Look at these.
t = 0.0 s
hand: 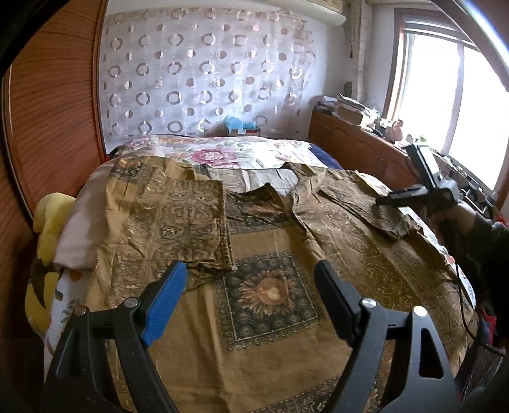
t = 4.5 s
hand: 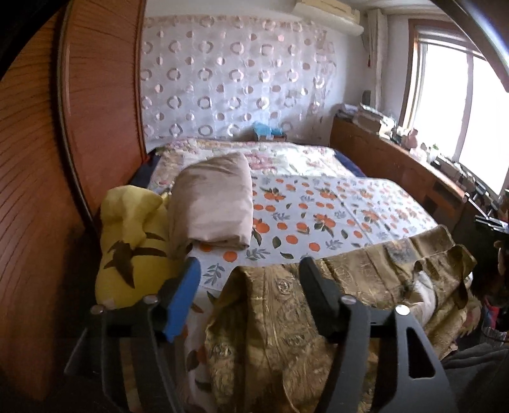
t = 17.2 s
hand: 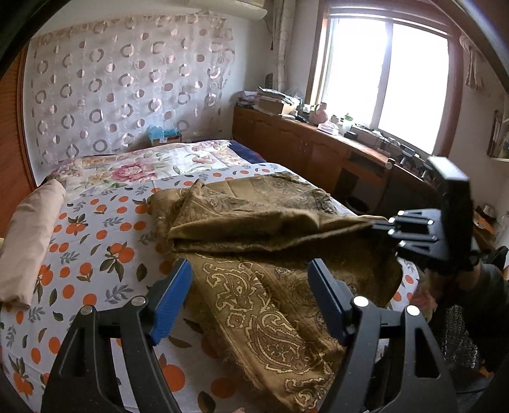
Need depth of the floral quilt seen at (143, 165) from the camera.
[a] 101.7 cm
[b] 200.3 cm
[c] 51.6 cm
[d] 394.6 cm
a
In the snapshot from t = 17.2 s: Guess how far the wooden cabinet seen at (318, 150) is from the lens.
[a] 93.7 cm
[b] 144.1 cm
b
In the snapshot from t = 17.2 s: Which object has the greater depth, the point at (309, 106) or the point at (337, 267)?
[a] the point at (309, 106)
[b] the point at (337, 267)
a
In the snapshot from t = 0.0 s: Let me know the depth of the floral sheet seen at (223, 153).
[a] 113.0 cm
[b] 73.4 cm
a
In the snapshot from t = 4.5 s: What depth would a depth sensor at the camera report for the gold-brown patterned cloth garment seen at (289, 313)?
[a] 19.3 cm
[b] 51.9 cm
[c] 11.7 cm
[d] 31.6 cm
a
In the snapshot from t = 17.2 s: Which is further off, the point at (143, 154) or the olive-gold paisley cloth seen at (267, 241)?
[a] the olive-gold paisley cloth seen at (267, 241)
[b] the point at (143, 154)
b
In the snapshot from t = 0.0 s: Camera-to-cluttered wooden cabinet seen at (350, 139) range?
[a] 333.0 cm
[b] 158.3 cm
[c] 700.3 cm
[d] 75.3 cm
b
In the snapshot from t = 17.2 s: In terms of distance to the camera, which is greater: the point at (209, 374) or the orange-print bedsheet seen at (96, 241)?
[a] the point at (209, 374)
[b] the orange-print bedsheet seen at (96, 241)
b
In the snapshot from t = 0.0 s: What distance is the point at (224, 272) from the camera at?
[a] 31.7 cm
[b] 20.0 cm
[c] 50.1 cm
b
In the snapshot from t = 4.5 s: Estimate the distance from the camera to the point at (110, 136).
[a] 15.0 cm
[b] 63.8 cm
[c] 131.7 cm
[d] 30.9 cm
b
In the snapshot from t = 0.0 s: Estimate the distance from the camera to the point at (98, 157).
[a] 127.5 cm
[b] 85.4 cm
b
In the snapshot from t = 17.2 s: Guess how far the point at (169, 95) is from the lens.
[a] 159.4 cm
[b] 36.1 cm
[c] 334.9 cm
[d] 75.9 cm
a
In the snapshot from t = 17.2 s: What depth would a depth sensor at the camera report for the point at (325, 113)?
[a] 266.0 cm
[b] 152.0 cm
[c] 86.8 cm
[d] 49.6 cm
b
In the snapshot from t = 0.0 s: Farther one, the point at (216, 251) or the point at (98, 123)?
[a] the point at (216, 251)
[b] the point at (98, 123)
b
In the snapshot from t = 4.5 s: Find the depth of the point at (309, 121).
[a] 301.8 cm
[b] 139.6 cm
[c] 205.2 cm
c
